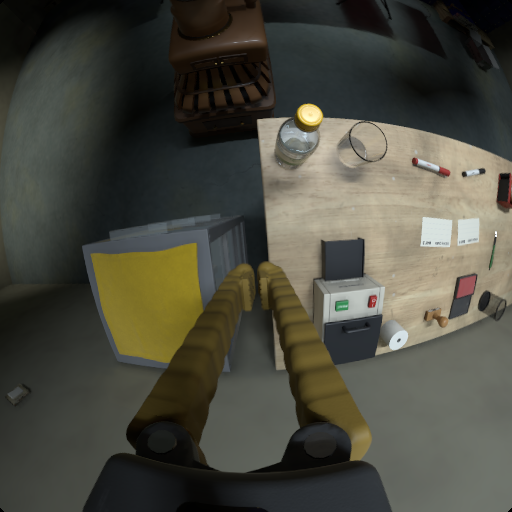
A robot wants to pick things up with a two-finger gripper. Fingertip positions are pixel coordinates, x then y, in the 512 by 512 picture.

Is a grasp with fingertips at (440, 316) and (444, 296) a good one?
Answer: No

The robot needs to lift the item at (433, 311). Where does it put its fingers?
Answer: [[436, 330], [441, 307]]

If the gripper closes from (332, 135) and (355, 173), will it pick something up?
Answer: No

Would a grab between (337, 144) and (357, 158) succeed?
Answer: No

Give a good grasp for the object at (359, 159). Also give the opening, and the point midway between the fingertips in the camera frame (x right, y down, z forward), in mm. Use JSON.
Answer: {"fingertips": [[338, 133], [363, 170]], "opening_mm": 84, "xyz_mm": [180, -196, 348]}

